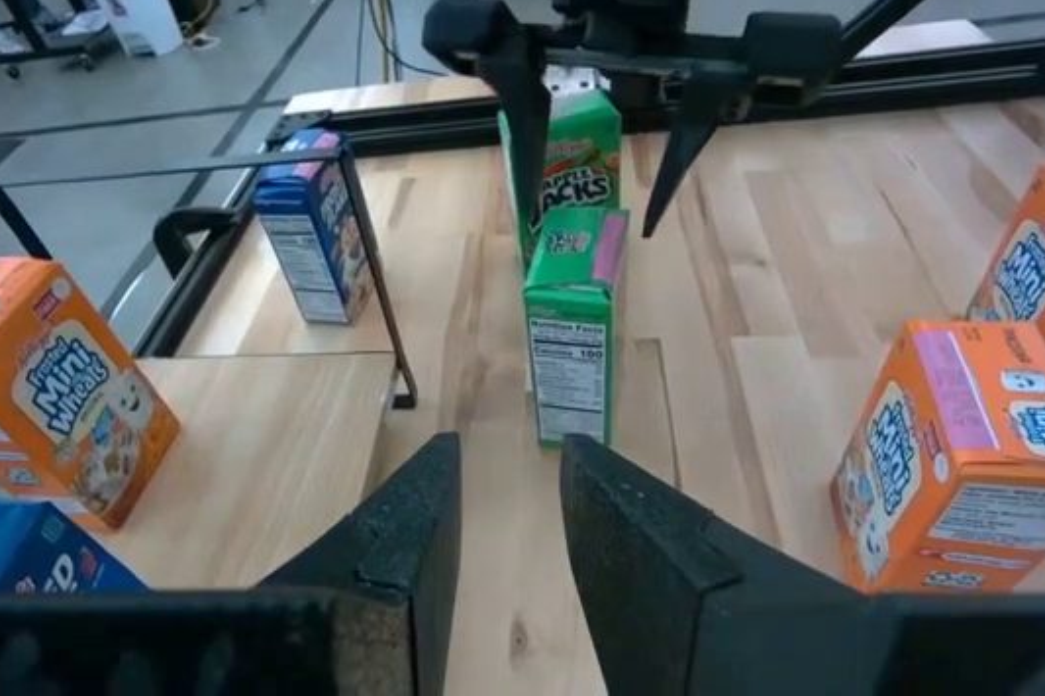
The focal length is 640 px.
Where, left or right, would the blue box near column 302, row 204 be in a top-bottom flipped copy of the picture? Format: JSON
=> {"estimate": "left"}
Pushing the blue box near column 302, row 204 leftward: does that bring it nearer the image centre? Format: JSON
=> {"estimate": "no"}
